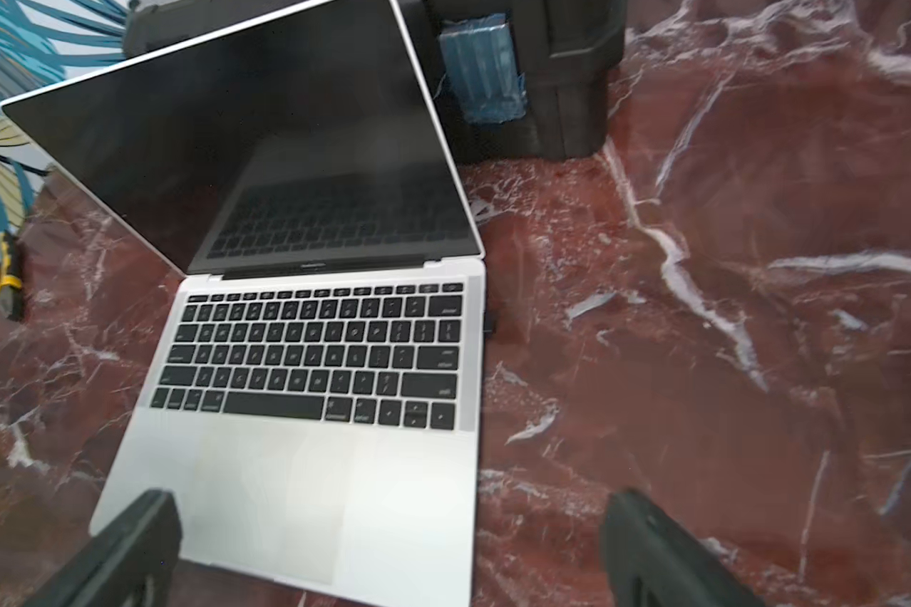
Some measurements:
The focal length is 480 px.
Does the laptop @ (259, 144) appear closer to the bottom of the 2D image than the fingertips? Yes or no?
No
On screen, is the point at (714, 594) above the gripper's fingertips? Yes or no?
No
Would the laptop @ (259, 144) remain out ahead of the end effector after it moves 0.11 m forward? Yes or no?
Yes
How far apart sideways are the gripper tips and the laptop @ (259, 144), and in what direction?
Left: 0.087 m
